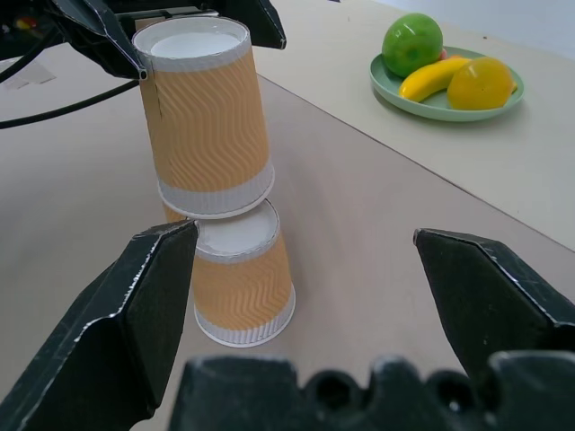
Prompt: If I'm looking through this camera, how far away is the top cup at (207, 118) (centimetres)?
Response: 16.1 centimetres

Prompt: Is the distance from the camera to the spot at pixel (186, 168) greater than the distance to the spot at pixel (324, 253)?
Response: no

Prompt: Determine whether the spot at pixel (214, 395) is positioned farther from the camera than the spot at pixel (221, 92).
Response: no

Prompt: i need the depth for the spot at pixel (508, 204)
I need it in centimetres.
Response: 33.2 centimetres

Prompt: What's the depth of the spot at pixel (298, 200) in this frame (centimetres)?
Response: 34.1 centimetres

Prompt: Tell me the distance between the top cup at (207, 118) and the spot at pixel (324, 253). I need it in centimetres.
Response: 17.1 centimetres

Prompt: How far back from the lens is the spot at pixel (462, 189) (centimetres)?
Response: 35.1 centimetres

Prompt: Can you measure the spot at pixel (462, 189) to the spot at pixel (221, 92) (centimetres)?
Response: 28.5 centimetres

